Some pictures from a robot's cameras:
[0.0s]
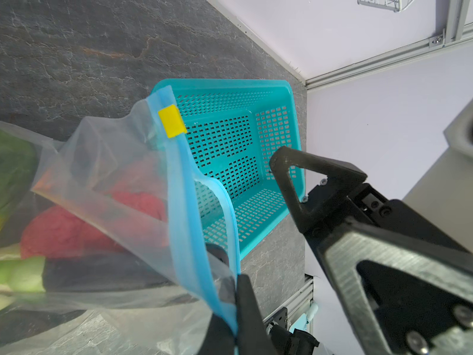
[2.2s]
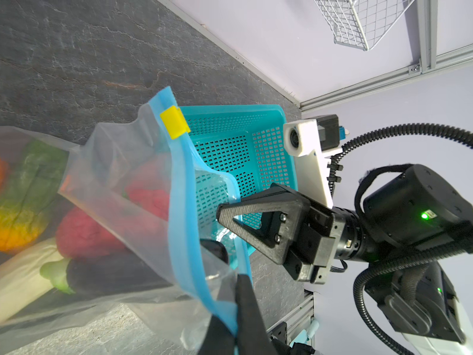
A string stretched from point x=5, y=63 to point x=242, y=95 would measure 0.450 metres.
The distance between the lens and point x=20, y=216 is 0.193 metres.
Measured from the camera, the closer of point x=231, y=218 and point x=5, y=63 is point x=231, y=218.
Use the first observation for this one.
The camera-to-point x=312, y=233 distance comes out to 0.170 metres.
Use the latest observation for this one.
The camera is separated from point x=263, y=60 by 0.608 metres.
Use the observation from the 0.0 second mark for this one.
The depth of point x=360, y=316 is 0.084 metres.
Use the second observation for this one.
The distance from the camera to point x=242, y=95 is 0.558 metres.
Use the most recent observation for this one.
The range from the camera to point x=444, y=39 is 0.527 metres.
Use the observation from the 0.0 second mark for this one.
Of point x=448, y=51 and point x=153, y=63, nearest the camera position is point x=153, y=63.
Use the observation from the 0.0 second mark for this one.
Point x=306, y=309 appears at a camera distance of 0.761 metres.
